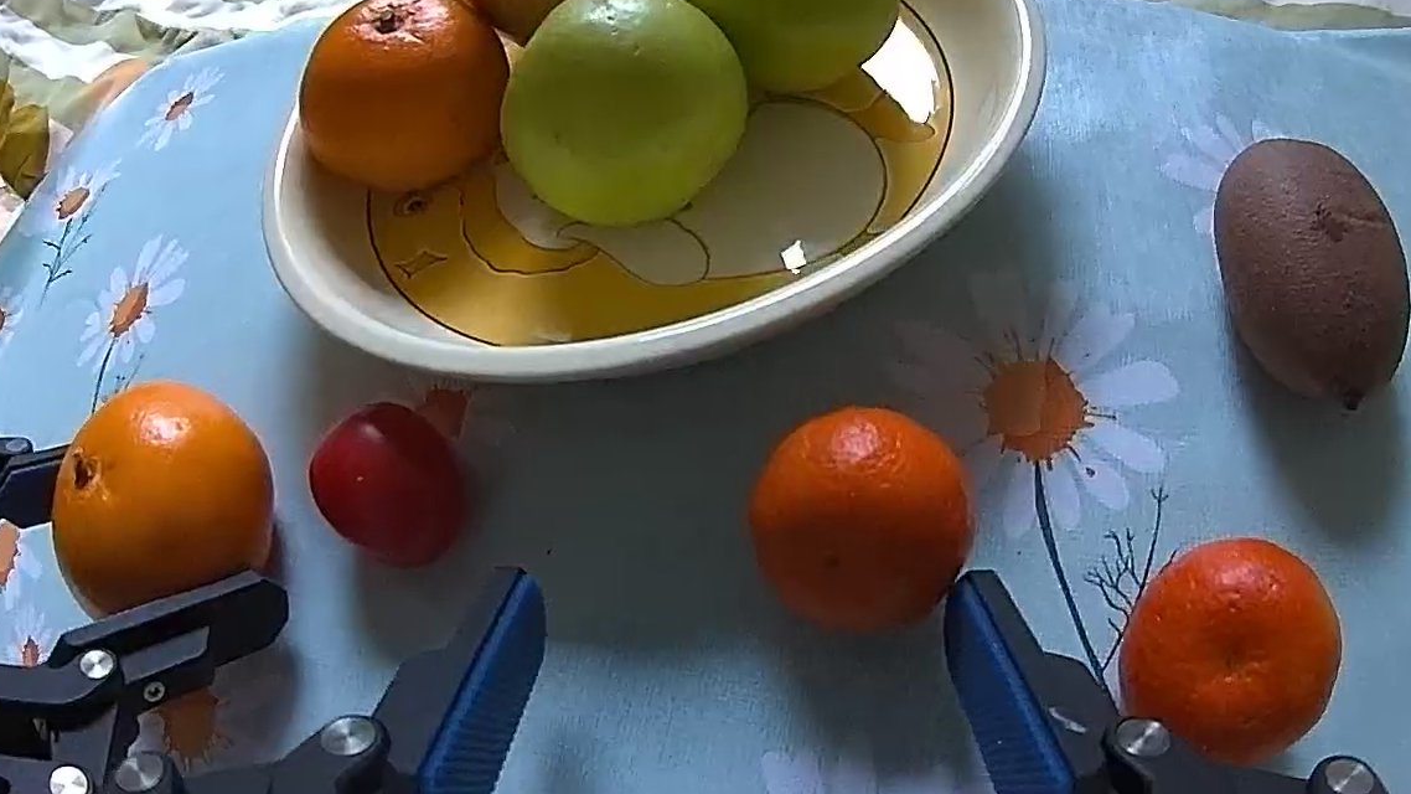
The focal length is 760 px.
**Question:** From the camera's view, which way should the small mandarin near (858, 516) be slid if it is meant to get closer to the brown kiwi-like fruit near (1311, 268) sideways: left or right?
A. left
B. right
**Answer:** B. right

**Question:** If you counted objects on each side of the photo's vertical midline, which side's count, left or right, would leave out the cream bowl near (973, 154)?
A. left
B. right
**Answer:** A. left

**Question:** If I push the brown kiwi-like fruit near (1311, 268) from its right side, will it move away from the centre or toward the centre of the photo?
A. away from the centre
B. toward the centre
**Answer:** B. toward the centre

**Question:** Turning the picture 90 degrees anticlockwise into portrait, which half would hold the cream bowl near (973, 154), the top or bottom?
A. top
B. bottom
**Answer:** A. top

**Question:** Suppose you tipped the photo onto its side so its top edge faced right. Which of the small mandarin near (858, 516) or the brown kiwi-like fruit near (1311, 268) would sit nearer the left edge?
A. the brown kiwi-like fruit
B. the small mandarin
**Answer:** B. the small mandarin

